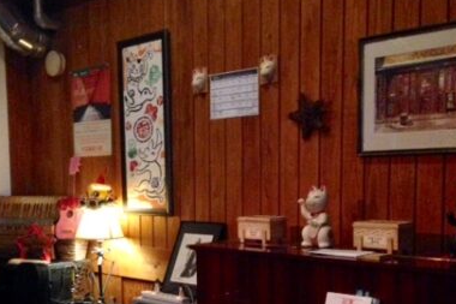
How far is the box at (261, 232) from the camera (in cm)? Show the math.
Edges: (237, 231), (286, 230)
Physical size ~ 19.5 cm
Apparent size = sqrt((286 - 237)**2 + (231 - 230)**2) = 49 px
Focal length ~ 690 px
Depth = focal length * physical size / apparent size = 690 * 19.5 / 49 = 274.6 cm
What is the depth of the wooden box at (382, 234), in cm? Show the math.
Edges: (352, 236), (413, 236)
Physical size ~ 20.9 cm
Apparent size = 413 - 352 = 61 px
Depth = focal length * physical size / apparent size = 690 * 20.9 / 61 = 236.4 cm
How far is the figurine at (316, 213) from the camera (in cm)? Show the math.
Edges: (312, 186), (317, 248)
Physical size ~ 23.4 cm
Apparent size = sqrt((317 - 312)**2 + (248 - 186)**2) = 62 px
Depth = focal length * physical size / apparent size = 690 * 23.4 / 62 = 260.4 cm
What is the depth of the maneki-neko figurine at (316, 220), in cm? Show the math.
Edges: (312, 186), (317, 248)
Physical size ~ 23.4 cm
Apparent size = sqrt((317 - 312)**2 + (248 - 186)**2) = 62 px
Depth = focal length * physical size / apparent size = 690 * 23.4 / 62 = 260.4 cm
